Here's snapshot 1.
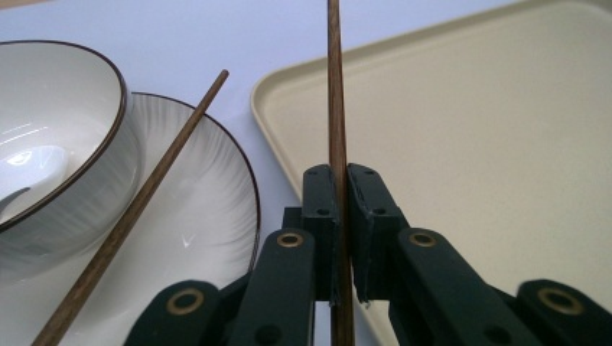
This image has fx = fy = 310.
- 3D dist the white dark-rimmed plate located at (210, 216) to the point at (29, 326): 9.0cm
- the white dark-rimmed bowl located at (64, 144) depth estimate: 16.5cm
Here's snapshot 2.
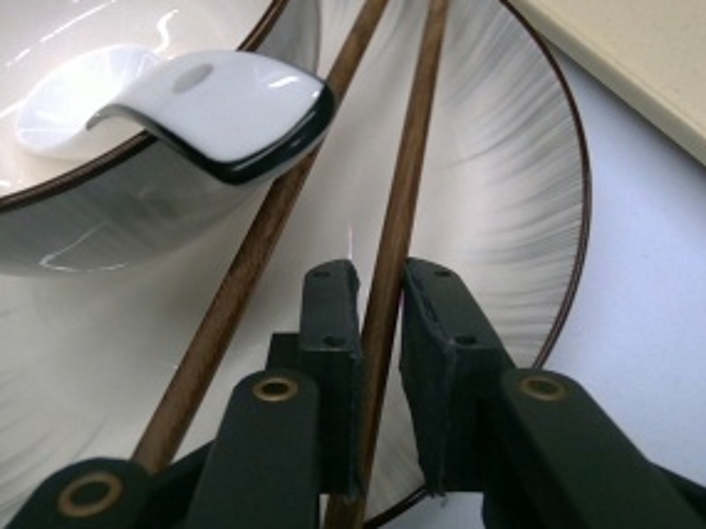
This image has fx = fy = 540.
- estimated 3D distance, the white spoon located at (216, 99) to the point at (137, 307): 9.6cm
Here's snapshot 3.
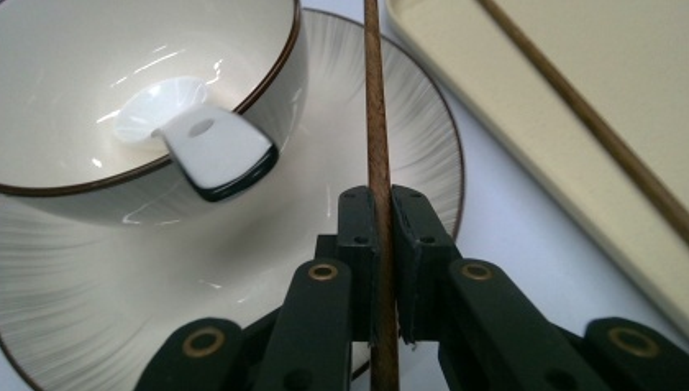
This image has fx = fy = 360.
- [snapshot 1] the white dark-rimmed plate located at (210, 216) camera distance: 17.0cm
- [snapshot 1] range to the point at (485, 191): 19.1cm
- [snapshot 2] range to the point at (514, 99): 14.1cm
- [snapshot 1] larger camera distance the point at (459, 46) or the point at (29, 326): the point at (459, 46)
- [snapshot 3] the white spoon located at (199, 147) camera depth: 7.2cm
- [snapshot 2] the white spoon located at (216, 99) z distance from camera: 6.4cm
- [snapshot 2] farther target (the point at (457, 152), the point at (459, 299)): the point at (457, 152)
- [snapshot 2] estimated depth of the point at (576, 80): 16.7cm
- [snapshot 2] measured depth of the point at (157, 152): 8.1cm
